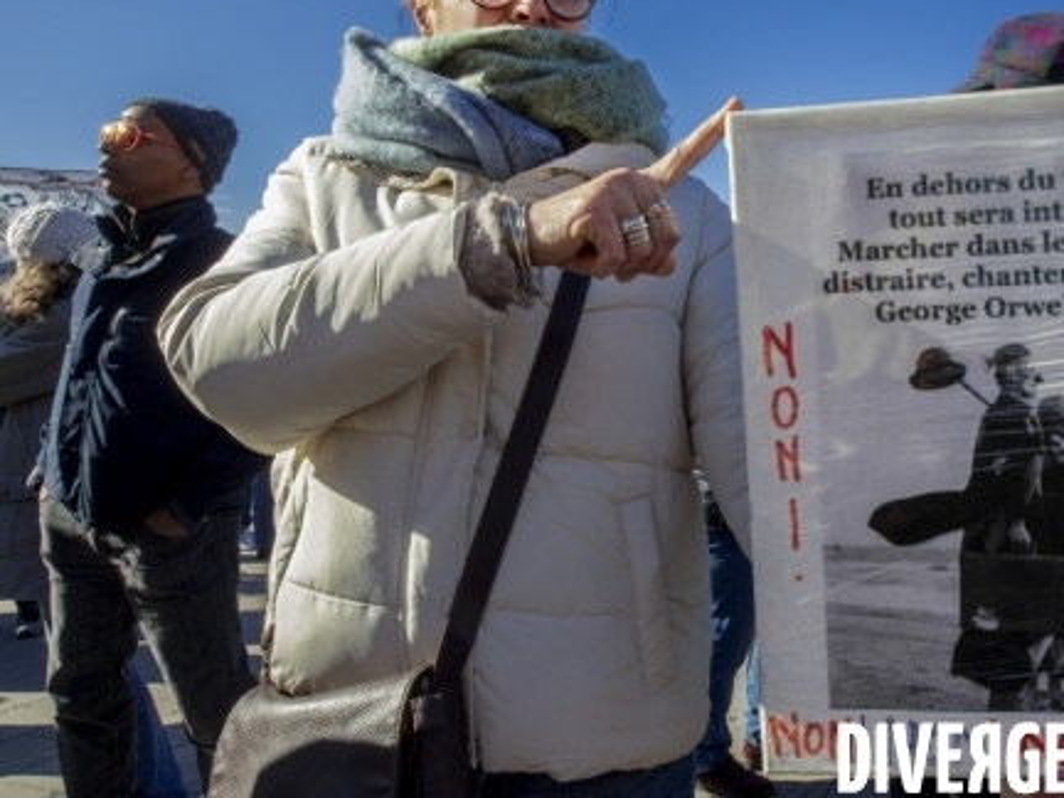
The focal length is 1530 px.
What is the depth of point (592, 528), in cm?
136.1
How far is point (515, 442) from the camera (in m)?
1.34
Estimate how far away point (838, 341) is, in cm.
128.1
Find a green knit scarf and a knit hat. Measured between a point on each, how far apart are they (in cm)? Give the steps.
Green knit scarf: pixel (550, 82), depth ≈ 146.0 cm
Knit hat: pixel (1045, 55), depth ≈ 153.9 cm
Gap in the image plane ≈ 49.1 cm
Depth gap = 153.9 - 146.0 = 7.9 cm
Straight-line distance = √(gap in the image plane² + depth gap²) = √(49.1² + 7.9²) = 49.7 cm
